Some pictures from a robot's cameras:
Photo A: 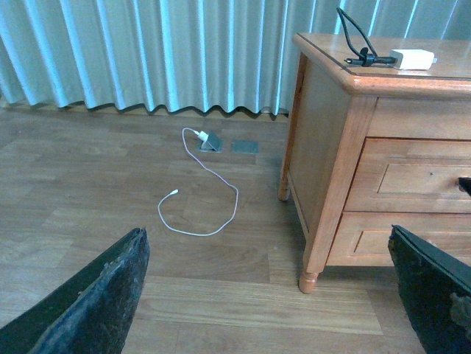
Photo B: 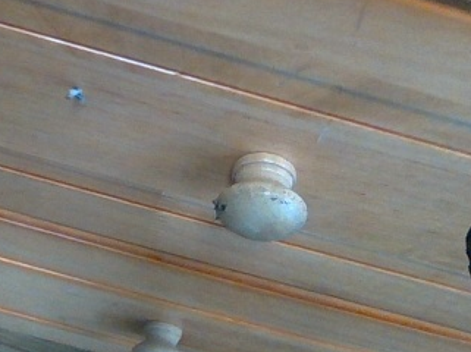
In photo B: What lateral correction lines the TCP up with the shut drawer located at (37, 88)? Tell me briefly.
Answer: Roughly 1.7 inches to the left.
